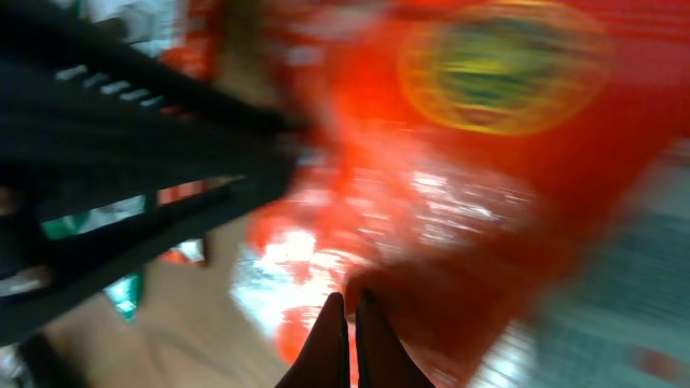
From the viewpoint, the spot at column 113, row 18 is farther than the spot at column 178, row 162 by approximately 10.8 centimetres.
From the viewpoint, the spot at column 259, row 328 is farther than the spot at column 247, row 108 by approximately 7.0 centimetres.
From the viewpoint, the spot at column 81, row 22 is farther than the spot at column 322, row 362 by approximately 2.5 centimetres.
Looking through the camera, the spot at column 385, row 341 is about 6.6 centimetres away.
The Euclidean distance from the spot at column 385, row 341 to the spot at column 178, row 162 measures 5.8 centimetres.
